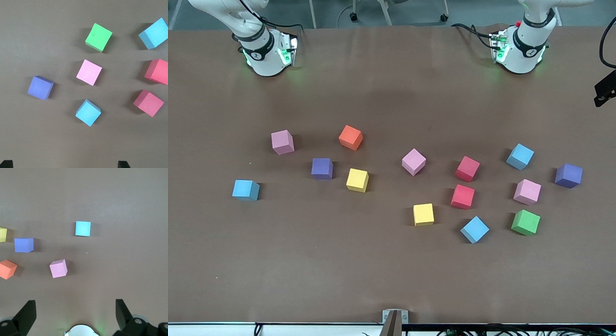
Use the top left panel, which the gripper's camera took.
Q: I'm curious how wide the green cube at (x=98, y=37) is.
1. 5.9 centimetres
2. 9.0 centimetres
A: 1. 5.9 centimetres
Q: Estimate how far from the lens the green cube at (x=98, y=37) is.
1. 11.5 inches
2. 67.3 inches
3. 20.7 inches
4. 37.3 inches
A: 3. 20.7 inches
